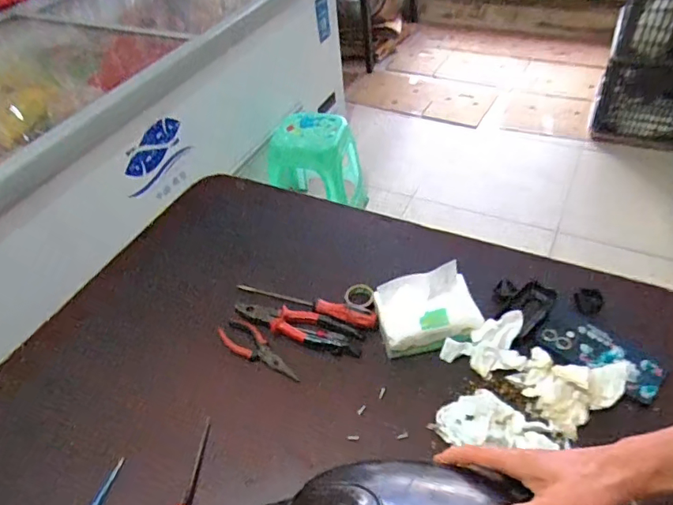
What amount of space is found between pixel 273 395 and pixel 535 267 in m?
0.488

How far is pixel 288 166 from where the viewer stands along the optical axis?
1830 mm

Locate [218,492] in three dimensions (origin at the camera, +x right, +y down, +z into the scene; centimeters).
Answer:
(-15.4, 31.5, 64.5)

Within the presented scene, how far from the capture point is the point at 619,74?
2.111 meters

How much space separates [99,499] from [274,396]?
0.251 meters

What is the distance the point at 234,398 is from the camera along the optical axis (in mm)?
717

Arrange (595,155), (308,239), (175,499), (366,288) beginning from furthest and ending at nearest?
(595,155) → (308,239) → (366,288) → (175,499)

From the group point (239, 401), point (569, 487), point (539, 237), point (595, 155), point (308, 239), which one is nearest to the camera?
point (569, 487)

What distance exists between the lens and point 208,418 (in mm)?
707

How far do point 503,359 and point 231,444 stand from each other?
392 mm

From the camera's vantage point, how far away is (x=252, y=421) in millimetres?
694

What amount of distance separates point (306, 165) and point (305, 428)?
1.251 meters

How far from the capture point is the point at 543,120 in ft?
7.751

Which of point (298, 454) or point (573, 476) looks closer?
point (573, 476)

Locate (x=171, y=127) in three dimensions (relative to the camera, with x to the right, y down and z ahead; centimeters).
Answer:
(-49.8, -37.9, 149.0)

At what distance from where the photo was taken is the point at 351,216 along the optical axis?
0.936 meters

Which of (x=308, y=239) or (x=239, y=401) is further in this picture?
(x=308, y=239)

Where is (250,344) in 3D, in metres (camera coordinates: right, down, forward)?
(-0.131, 0.140, 0.752)

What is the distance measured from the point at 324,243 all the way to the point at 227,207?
8.00 inches

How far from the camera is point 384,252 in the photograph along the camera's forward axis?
92.8 cm

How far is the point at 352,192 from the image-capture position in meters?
2.060

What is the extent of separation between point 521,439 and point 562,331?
0.182 m

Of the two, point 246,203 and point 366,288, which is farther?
point 246,203
